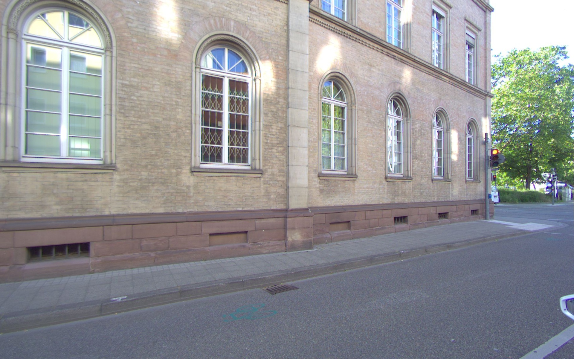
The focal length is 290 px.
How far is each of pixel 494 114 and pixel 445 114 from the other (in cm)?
1959

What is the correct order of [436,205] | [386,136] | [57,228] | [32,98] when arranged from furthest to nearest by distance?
[436,205] > [386,136] > [32,98] > [57,228]

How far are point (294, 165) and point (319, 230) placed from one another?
195cm

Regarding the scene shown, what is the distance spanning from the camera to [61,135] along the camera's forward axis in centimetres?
515

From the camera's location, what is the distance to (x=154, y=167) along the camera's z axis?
221 inches

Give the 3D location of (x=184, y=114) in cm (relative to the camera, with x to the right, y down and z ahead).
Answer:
(-211, -130, 589)

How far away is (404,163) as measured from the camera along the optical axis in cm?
1059

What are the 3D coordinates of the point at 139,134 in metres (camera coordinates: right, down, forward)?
(-2.81, -0.85, 5.52)

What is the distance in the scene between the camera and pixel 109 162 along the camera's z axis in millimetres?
5243

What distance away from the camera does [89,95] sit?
5743 mm

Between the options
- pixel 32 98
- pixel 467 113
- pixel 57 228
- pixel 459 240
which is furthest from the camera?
pixel 467 113

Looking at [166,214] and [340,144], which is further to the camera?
[340,144]

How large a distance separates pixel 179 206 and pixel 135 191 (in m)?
0.83

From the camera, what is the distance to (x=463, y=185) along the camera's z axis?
1339 cm

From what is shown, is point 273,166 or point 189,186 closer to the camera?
point 189,186

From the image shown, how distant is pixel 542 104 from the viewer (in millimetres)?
27379

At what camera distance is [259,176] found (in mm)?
6681

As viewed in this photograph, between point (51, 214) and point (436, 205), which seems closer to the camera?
point (51, 214)

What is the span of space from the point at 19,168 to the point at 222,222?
3.42 m

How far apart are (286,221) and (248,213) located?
905 mm

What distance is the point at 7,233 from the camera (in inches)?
181

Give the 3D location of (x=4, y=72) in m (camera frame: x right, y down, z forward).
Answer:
(-4.49, -1.65, 4.63)

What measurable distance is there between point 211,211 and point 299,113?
302 cm
